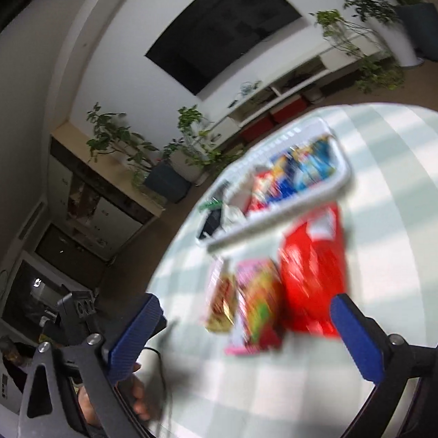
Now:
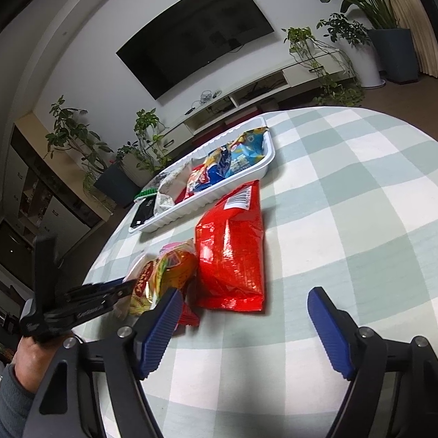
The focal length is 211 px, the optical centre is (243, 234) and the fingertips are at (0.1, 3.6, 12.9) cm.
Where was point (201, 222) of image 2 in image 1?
[283, 246]
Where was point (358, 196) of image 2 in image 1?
[431, 219]
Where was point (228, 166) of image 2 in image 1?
[295, 174]
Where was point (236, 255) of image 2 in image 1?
[322, 283]
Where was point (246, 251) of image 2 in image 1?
[331, 280]
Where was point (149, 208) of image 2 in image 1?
[216, 219]
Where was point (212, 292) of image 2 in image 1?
[298, 317]
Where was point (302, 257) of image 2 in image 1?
[381, 286]
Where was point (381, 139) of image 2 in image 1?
out of view
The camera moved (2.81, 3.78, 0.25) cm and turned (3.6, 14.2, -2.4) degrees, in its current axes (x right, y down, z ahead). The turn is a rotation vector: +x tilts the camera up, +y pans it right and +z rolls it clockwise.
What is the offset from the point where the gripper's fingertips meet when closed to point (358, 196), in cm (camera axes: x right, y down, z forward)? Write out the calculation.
Same point in image 1: (431, 219)
Lens distortion: too large to triangulate
Estimated depth ~ 16.7 cm
Right of the camera ~ 10.3 cm
Down from the camera ~ -3.5 cm
Offset = (right, down, depth) - fingertips = (10.3, -3.5, 16.7) - (0.1, 3.6, 12.9) = (10.2, -7.1, 3.8) cm
Between the fingers? no
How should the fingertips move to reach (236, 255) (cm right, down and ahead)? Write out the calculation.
Same point in image 1: (322, 283)
Lens distortion: too large to triangulate
Estimated depth ~ 16.5 cm
Right of the camera = (x - centre x) * depth / focal length = (236 - 243) * 16.5 / 211 = -0.5 cm
Down from the camera = (y - centre y) * depth / focal length = (255 - 234) * 16.5 / 211 = 1.6 cm
Offset = (right, down, depth) - fingertips = (-0.5, 1.6, 16.5) - (0.1, 3.6, 12.9) = (-0.6, -2.0, 3.6) cm
Between the fingers? no
